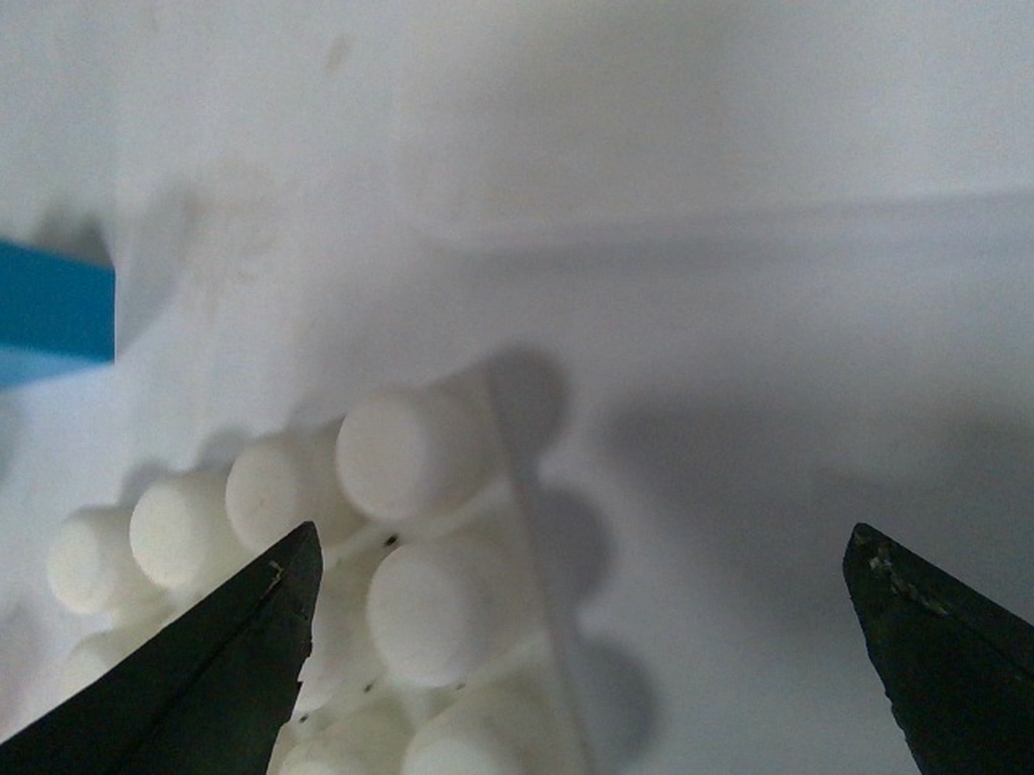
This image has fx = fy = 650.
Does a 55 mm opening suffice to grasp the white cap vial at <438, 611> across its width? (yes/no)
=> Yes
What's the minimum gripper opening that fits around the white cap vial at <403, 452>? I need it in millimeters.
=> I'd estimate 33 mm.
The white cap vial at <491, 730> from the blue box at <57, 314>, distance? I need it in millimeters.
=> It comes to 198 mm.
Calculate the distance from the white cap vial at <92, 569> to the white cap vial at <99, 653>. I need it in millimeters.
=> Best guess: 20 mm.
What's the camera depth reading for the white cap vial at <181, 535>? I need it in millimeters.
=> 145 mm from the camera.
